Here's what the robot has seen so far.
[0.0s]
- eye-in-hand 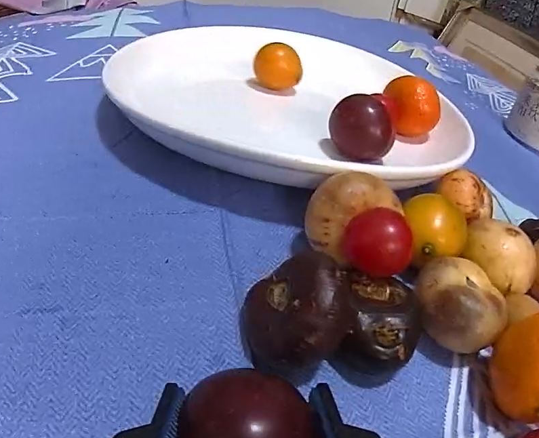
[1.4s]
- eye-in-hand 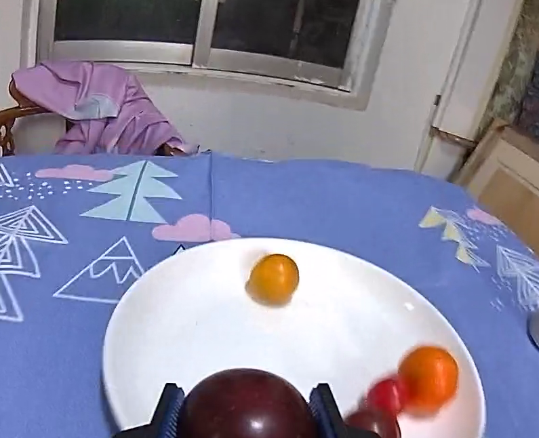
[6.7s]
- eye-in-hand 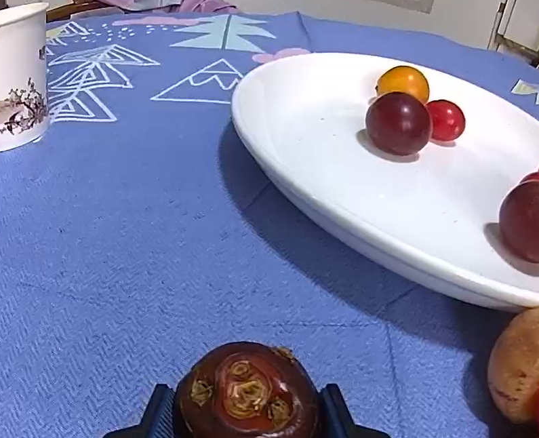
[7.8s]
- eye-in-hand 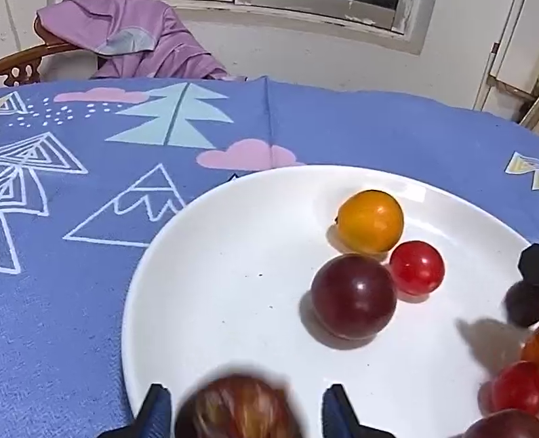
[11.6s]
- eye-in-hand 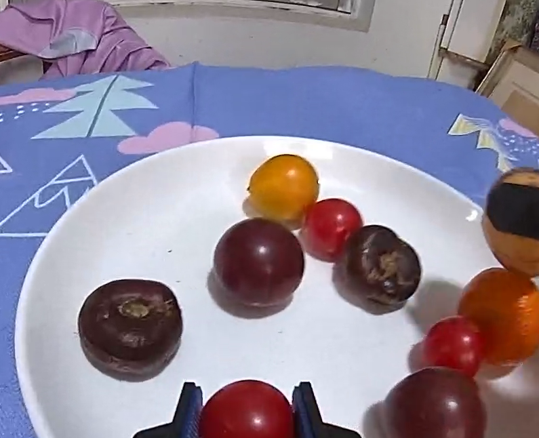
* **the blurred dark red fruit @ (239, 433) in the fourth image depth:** 10 cm
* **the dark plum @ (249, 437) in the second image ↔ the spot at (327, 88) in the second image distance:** 149 cm
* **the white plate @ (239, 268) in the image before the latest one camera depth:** 22 cm
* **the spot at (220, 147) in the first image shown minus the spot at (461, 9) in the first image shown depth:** -121 cm
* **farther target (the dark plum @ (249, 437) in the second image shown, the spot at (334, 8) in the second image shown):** The spot at (334, 8) in the second image shown
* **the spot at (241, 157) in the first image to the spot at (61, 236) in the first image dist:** 9 cm
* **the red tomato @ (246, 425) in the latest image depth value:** 11 cm
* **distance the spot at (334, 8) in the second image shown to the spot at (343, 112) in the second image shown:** 40 cm
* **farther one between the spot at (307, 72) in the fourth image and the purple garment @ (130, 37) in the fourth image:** The spot at (307, 72) in the fourth image
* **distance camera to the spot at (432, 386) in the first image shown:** 15 cm
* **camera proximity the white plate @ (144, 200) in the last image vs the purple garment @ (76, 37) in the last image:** The white plate
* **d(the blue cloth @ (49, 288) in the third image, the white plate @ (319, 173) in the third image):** 14 cm
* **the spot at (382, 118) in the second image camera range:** 149 cm
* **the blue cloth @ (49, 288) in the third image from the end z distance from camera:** 15 cm
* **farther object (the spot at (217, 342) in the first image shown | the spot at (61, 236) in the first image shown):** The spot at (61, 236) in the first image shown
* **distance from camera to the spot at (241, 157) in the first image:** 19 cm
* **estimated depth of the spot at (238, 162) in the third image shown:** 23 cm
